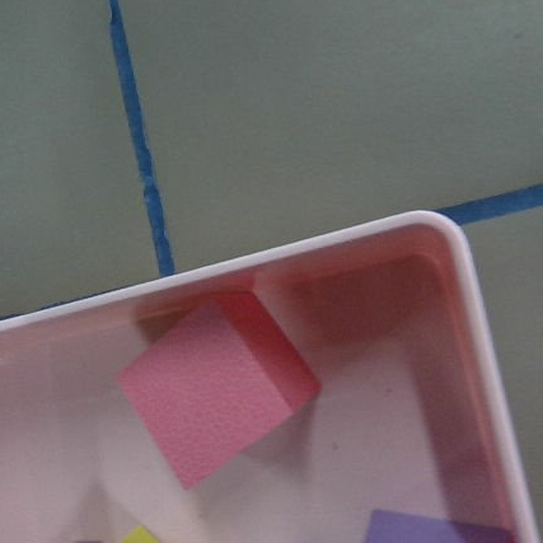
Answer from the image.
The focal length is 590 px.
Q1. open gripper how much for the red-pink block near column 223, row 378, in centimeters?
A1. 8.1 centimetres

